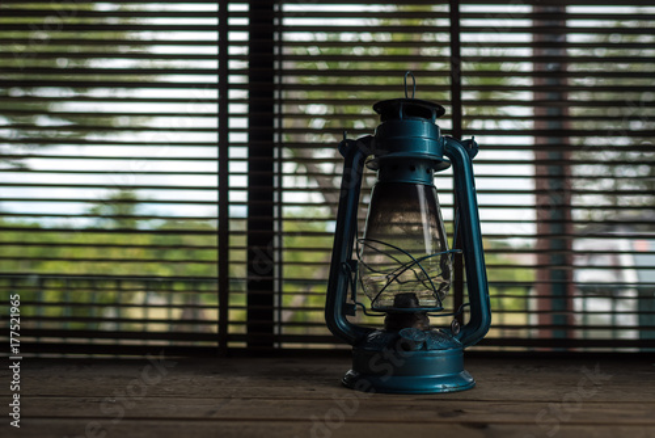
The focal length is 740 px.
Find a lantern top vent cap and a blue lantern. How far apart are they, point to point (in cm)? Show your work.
Lantern top vent cap: pixel (408, 109), depth ~ 59.5 cm
Blue lantern: pixel (406, 255), depth ~ 59.4 cm
Offset across the image ~ 11.6 cm
Depth offset = 59.5 - 59.4 = 0.1 cm
Total distance = sqrt(offset across the image**2 + depth offset**2) = sqrt(11.6**2 + 0.1**2) = 11.6 cm
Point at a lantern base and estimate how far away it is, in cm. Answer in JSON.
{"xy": [408, 367], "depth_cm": 55.8}
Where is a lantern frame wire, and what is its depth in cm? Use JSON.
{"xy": [398, 273], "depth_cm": 59.3}
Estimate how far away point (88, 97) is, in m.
0.728
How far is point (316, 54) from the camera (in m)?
0.726
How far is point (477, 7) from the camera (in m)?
0.733
